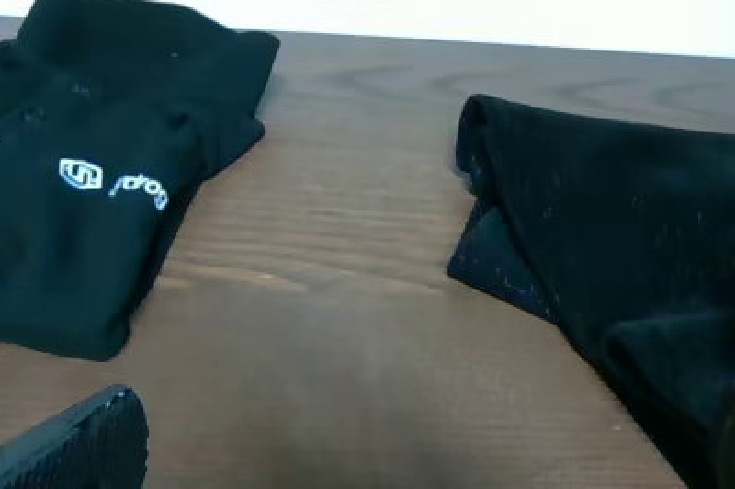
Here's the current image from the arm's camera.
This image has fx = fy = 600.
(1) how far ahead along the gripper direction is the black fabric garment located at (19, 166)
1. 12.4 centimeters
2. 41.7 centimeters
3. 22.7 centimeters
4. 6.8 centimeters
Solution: 3.
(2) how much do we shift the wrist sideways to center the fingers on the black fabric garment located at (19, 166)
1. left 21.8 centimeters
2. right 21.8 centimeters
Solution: 1.
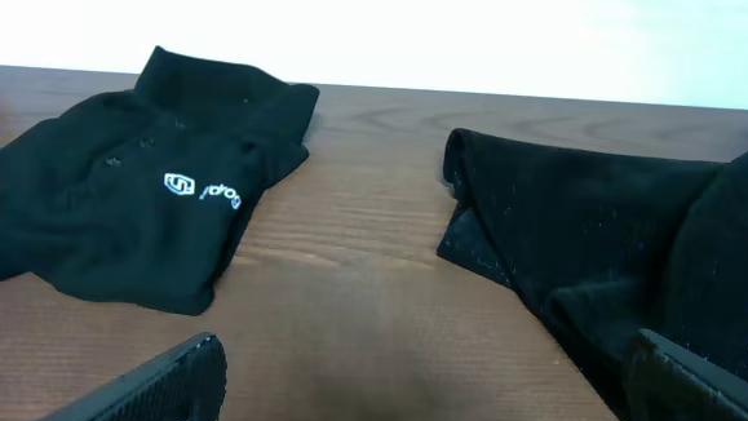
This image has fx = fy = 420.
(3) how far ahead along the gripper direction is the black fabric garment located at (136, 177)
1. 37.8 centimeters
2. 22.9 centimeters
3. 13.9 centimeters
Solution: 2.
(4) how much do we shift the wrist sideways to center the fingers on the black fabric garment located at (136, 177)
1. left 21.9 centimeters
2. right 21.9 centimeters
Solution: 1.
